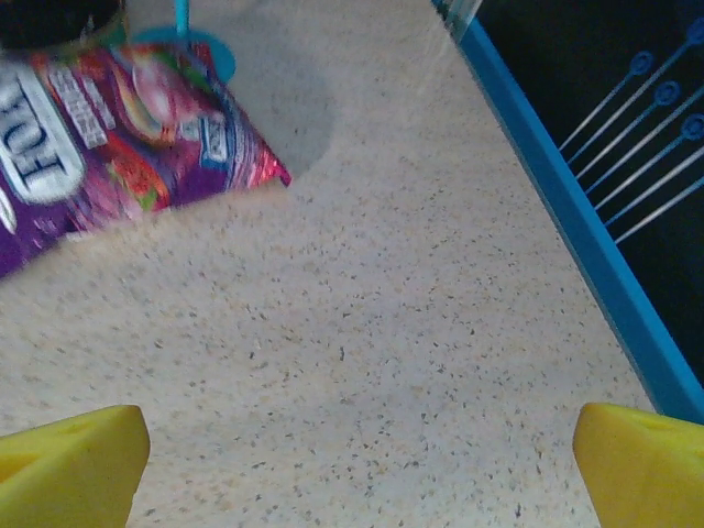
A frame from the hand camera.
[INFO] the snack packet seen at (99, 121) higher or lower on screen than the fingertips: Higher.
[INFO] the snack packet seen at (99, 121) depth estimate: 22 centimetres.
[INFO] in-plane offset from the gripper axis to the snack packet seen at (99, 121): Left: 14 centimetres and up: 4 centimetres.
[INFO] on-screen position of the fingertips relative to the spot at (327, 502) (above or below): Above.
